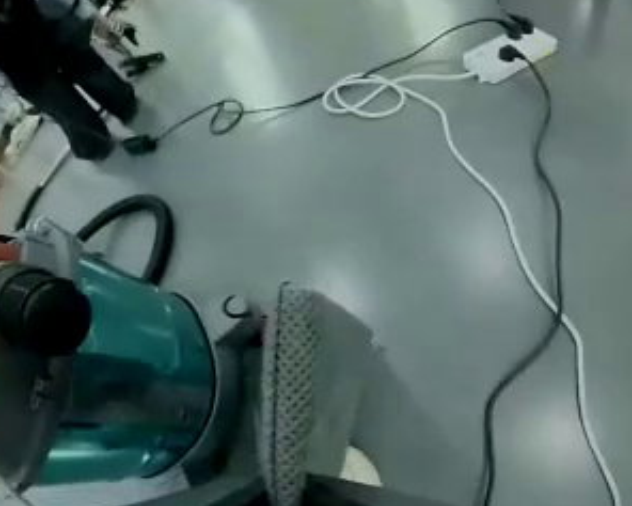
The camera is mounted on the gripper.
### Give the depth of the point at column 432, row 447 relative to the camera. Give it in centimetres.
roughly 37.3 cm

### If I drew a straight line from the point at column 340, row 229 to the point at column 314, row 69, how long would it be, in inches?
roughly 19.8 in

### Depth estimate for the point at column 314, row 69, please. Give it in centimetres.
roughly 81.6 cm

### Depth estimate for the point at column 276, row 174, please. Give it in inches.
roughly 26.9 in

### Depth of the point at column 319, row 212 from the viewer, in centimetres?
roughly 60.1 cm

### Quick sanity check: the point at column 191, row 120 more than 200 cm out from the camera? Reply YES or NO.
NO

